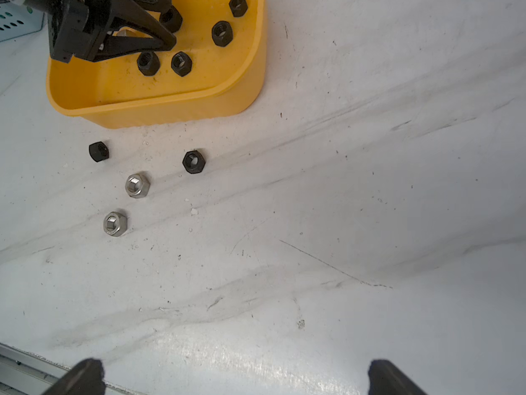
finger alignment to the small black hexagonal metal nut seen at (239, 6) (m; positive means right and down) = 0.00, -0.14
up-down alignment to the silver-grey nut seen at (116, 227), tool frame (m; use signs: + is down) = 0.06
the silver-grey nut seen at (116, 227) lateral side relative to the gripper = left
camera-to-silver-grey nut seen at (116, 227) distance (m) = 0.32
